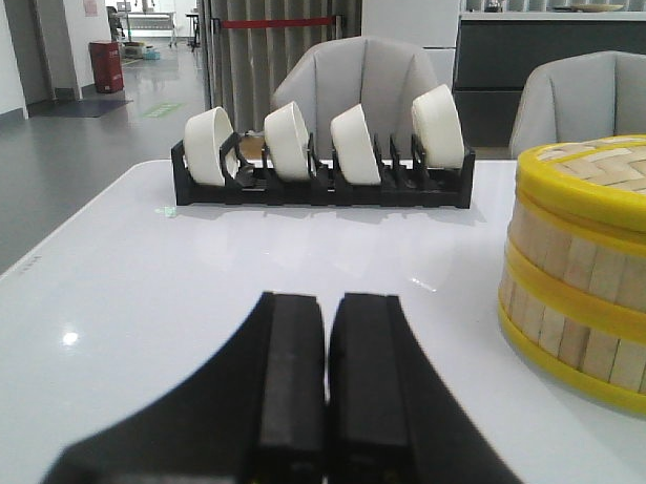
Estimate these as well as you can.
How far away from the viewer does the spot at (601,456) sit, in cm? About 32.2 cm from the camera.
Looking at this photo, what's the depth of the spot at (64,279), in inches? Its depth is about 20.5 in.
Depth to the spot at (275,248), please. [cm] I'd estimate 58.4 cm.
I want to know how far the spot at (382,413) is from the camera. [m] Close to 0.080 m.
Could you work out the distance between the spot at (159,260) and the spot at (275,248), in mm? Roughly 126 mm in a straight line.
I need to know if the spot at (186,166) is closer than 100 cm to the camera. Yep.
